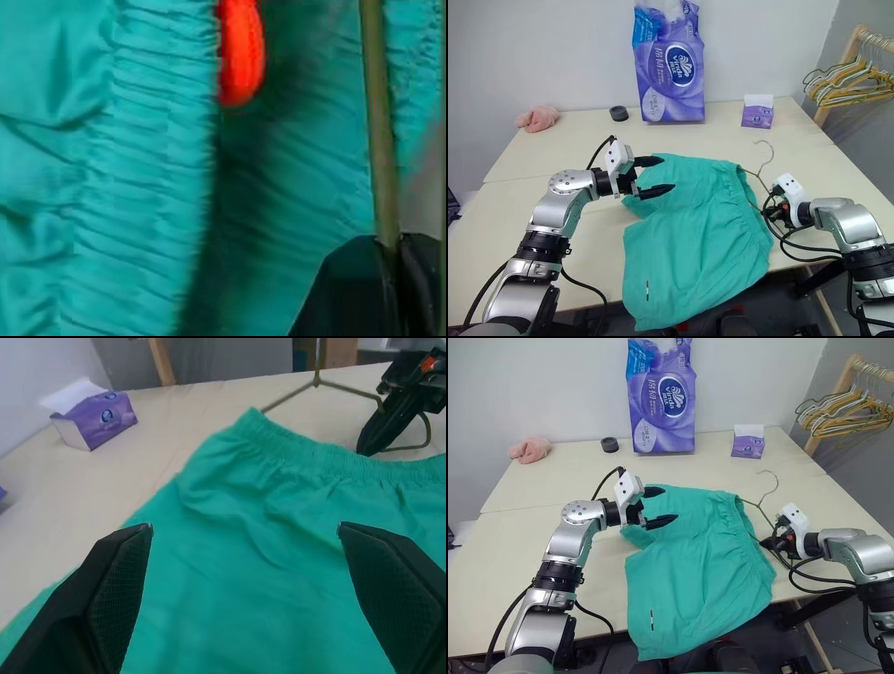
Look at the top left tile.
| camera range to the spot at 310,279 | 9 cm. |
| viewer distance to the spot at 283,123 | 10 cm. |
| depth at the spot at 48,31 | 10 cm. |
| the spot at 267,209 depth from viewpoint | 10 cm. |
